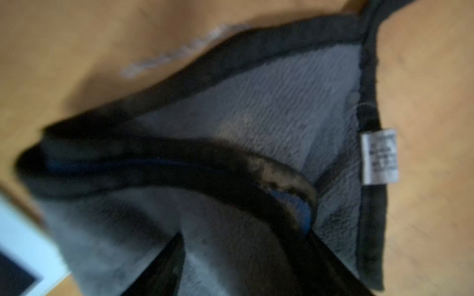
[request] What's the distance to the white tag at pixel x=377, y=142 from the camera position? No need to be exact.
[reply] ~8 centimeters
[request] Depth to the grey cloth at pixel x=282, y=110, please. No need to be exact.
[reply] ~8 centimeters
